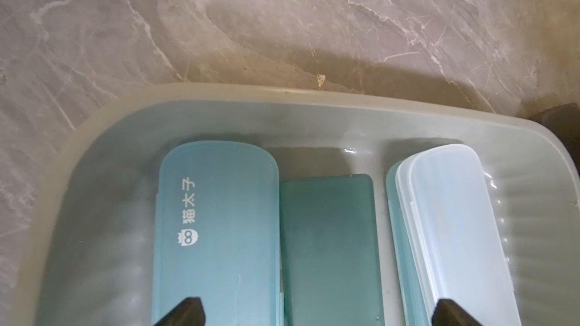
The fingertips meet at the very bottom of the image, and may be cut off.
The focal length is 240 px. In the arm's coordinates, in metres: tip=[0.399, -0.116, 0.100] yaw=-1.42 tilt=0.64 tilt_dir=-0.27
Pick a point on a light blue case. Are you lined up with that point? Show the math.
Light blue case: pixel (216, 243)
Going straight down, the gripper lands at: (282, 267)
Error right in the picture ≈ -0.042 m
Error up in the picture ≈ 0.016 m
Picture right, in the arm's axes = (cos(yaw), sin(yaw)) = (cos(-1.42), sin(-1.42)) = (0.150, -0.989)
Picture up, in the arm's axes = (-sin(yaw), cos(yaw)) = (0.989, 0.150)
Move = error right · picture right + error up · picture up = -0.042 · (0.150, -0.989) + 0.016 · (0.989, 0.150) = (0.010, 0.044) m
Goal = tip + move = (0.399, -0.116) + (0.010, 0.044) = (0.409, -0.072) m
Distance to move = √(0.010² + 0.044²) = 0.045 m
Lined up (within 0.02 m)? 0.045 ≥ 0.02, so no
